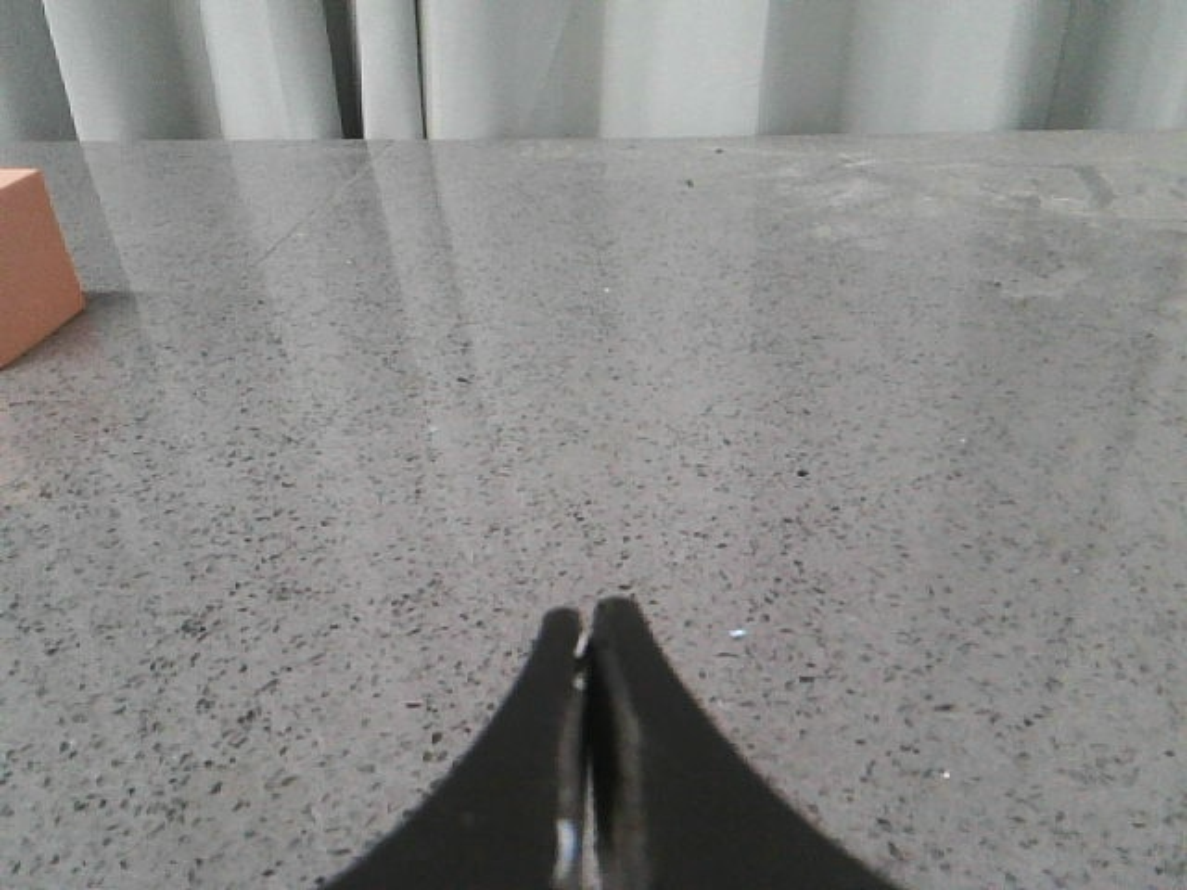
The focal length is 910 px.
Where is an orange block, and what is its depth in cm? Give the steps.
Location: (39, 282)
Endpoints: (41, 175), (41, 338)
Size in the image = 338 − 175 = 163 px
Real size ≈ 6.4 cm
Distance from the camera = focal length × real size ÷ size in the image = 910 × 6.4 ÷ 163 = 35.7 cm
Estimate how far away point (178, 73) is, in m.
0.672
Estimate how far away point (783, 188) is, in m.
0.523
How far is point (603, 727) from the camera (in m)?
0.091
